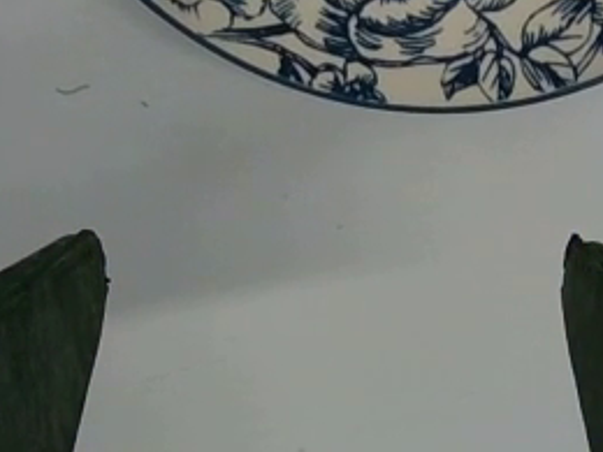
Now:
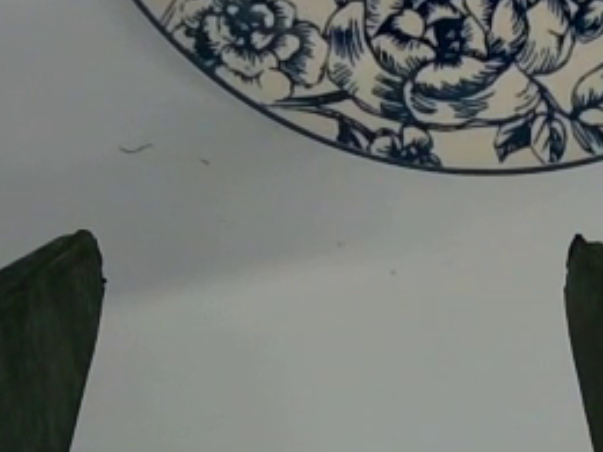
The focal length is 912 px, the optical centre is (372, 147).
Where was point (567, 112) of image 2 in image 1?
[516, 50]
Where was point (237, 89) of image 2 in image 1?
[174, 17]
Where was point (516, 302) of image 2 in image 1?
[466, 258]
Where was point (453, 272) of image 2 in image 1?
[401, 225]
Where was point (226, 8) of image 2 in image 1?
out of view
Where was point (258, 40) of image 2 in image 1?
out of view
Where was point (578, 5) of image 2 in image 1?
out of view
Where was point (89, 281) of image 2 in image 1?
on the gripper
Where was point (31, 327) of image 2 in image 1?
on the gripper
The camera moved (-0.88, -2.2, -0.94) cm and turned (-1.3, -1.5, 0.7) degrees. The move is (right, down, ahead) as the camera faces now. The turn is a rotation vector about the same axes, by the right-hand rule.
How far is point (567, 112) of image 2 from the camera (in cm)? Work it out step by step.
Match in image 1: (516, 50)
Lens distortion: small
With the camera's turn undone = (516, 50) rotated by (1.3, 1.5, -0.7) degrees = (540, 27)
Shift in y = 27 - 112 = -85 px
Pixels from centre = 27 - 147 = -120 px
Depth = (focal length · move down - pixels from centre · move ahead) / shift = (912 · (-2.2) - (-120) · (-0.94)) / (-85) = (-2006.4 - 112.8) / (-85) = -2119.2 / (-85) = 24.9 cm
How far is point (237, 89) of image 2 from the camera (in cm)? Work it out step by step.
Match in image 1: (174, 17)
Lens distortion: small
With the camera's turn undone = (174, 17) rotated by (1.3, 1.5, -0.7) degrees = (197, -1)
Shift in y = -1 - 89 = -90 px
Pixels from centre = -1 - 147 = -148 px
Depth = (focal length · move down - pixels from centre · move ahead) / shift = (912 · (-2.2) - (-148) · (-0.94)) / (-90) = (-2006.4 - 139.12) / (-90) = -2145.52 / (-90) = 23.8 cm
